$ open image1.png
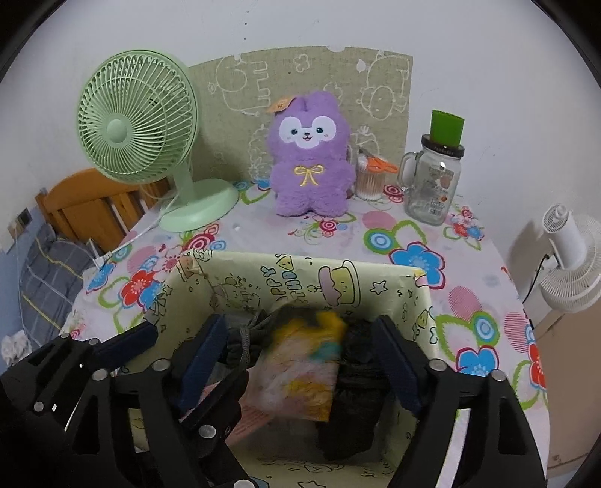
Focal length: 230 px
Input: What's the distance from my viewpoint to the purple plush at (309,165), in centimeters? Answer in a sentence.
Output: From where the picture was taken, the purple plush at (309,165) is about 32.9 cm away.
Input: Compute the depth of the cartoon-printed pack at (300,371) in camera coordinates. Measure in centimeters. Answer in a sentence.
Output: Measured from the camera, the cartoon-printed pack at (300,371) is 13.7 cm away.
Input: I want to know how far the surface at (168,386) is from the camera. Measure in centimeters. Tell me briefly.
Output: The surface at (168,386) is at a depth of 6.1 cm.
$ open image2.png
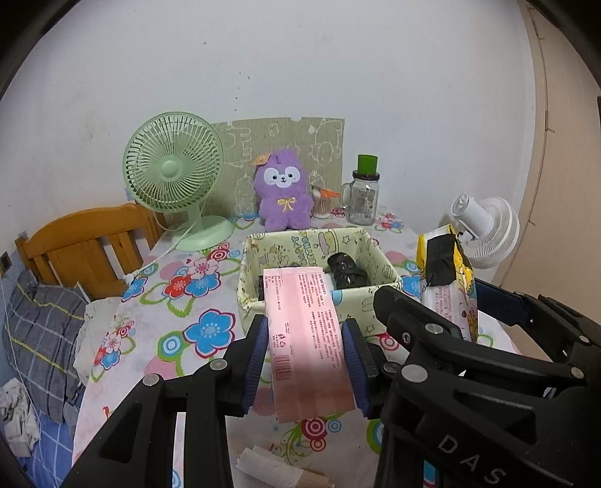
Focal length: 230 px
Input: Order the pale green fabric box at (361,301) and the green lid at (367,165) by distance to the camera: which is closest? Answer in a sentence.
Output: Of the pale green fabric box at (361,301) and the green lid at (367,165), the one in front from the camera's view is the pale green fabric box.
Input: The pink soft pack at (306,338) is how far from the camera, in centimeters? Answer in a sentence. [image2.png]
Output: The depth at the pink soft pack at (306,338) is 11.6 cm.
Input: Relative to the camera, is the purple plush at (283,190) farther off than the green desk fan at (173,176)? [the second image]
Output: Yes
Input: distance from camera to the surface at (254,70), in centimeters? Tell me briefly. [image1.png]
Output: The depth of the surface at (254,70) is 32.2 cm.
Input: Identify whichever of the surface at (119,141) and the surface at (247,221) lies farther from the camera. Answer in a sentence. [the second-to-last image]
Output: Of the surface at (119,141) and the surface at (247,221), the one farther from the camera is the surface at (247,221).
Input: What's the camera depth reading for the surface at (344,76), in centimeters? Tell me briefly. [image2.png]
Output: The surface at (344,76) is at a depth of 48.9 cm.
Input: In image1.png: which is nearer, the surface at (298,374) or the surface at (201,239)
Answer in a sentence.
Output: Between the surface at (298,374) and the surface at (201,239), the one closer to the camera is the surface at (298,374).
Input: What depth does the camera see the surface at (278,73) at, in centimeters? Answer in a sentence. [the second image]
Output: The surface at (278,73) lies at roughly 46.3 cm from the camera.
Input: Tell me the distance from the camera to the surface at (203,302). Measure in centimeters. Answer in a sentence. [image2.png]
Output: As far as I can tell, the surface at (203,302) is 37.2 cm from the camera.
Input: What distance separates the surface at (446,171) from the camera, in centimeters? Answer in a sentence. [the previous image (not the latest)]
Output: The photo places the surface at (446,171) at a depth of 27.8 cm.
